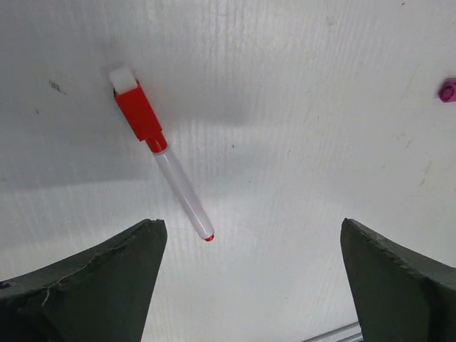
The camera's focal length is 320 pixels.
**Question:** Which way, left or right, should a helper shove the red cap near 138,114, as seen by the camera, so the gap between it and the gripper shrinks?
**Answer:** right

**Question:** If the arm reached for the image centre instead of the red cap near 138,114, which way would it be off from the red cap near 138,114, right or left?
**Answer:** right

